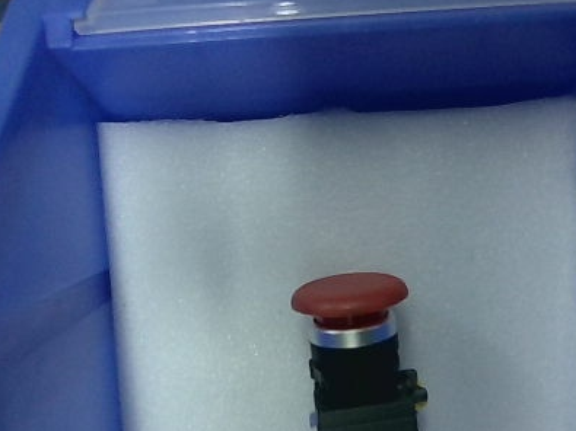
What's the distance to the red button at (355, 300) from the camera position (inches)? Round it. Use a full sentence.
Seen from the camera, the red button at (355, 300) lies at a depth of 8 in.
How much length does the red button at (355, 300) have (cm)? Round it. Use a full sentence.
The estimated length of the red button at (355, 300) is 3 cm.
